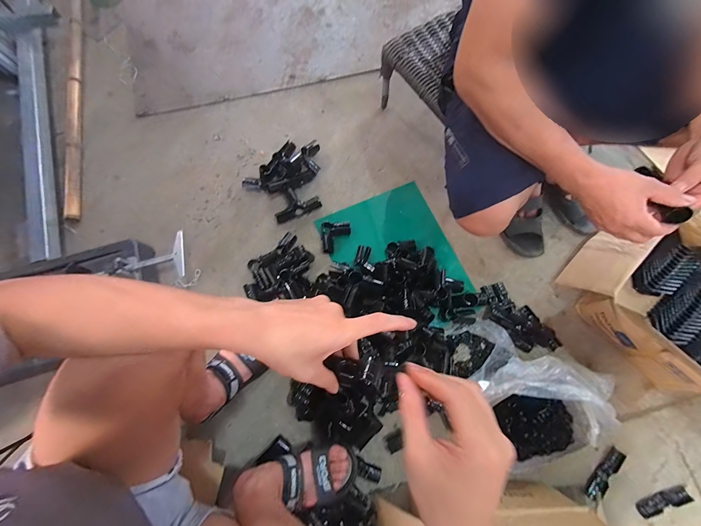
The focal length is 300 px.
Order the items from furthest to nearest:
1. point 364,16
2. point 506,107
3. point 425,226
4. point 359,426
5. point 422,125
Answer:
1. point 364,16
2. point 422,125
3. point 425,226
4. point 359,426
5. point 506,107

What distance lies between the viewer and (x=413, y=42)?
74.7cm

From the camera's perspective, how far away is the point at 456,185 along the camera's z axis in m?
0.546

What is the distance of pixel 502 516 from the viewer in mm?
534

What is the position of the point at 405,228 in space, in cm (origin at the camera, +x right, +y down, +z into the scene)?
(15.4, -9.6, 83.8)

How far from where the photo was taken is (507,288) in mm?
791

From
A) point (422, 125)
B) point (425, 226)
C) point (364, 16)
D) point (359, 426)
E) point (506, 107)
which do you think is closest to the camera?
point (506, 107)

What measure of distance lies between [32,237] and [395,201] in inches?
38.72

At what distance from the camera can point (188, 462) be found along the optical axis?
0.575 m

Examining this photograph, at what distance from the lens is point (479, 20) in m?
0.431

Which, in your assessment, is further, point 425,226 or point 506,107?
point 425,226

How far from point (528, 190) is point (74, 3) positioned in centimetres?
152.0

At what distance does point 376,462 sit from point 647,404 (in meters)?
0.673

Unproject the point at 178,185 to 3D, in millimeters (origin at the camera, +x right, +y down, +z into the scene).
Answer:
(-483, -217, 839)

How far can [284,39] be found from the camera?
1002 mm

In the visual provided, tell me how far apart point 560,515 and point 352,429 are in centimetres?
40.1

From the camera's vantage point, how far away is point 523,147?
486 millimetres

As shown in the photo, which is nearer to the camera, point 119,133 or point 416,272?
point 416,272

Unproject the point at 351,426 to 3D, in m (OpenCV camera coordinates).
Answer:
(0.002, 0.359, 0.655)

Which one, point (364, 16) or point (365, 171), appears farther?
point (364, 16)

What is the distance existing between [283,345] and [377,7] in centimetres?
124.4

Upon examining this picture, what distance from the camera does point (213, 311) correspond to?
28.4 cm

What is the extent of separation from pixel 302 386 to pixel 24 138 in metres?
1.025
